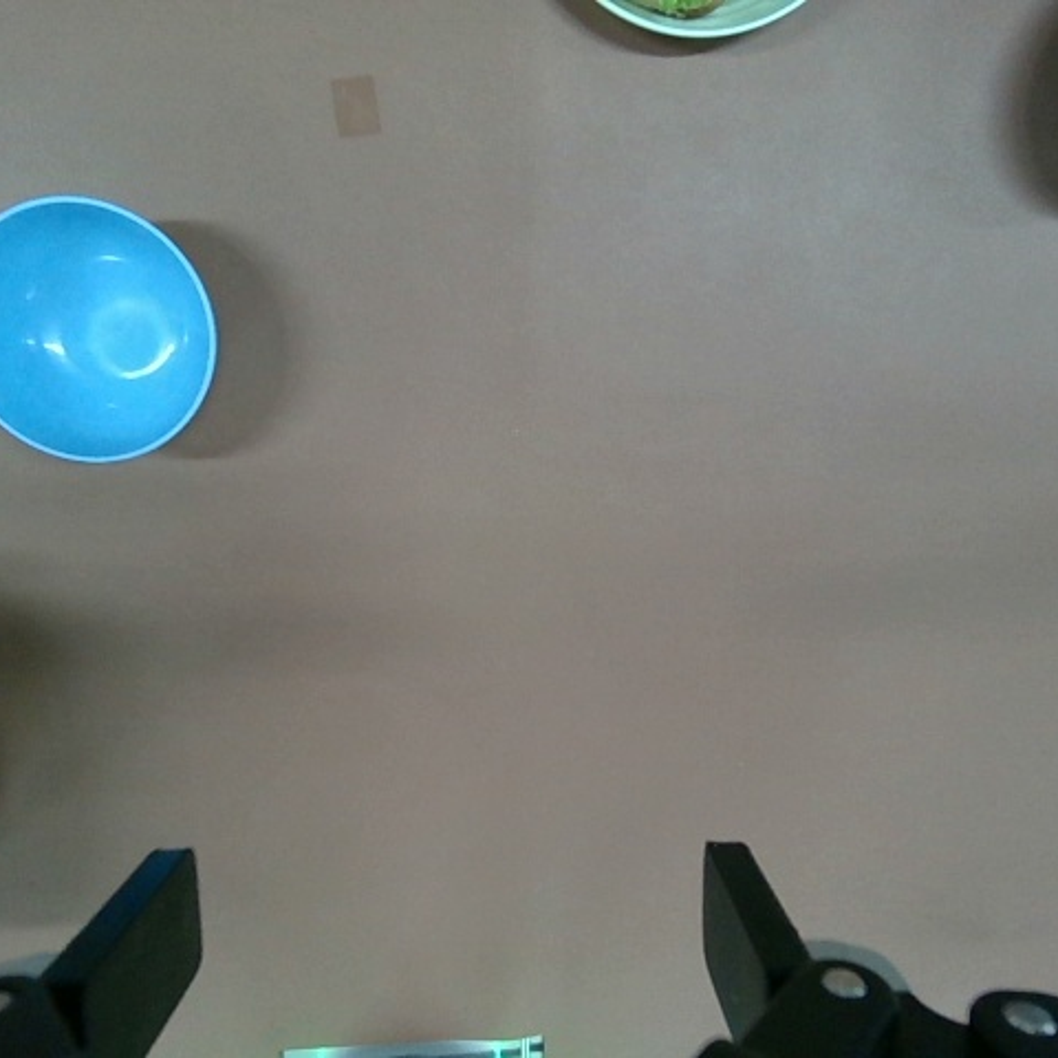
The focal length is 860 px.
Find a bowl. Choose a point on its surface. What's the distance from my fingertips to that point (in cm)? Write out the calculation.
Where the fingertips would meet: at (455, 861), depth ~ 16.4 cm
Bowl: at (84, 340), depth ~ 48.6 cm
Forward = object depth - fingertip depth = 48.6 - 16.4 = 32.2 cm
Right of the fingertips ~ -23.2 cm
Down from the fingertips ~ -17.6 cm
Total distance = sqrt(forward**2 + right**2 + down**2) = sqrt(32.2**2 + (-23.2)**2 + (-17.6)**2) = 43.4 cm
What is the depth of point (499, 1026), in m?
0.635
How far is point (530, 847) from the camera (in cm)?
59.6
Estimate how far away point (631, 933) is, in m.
0.620
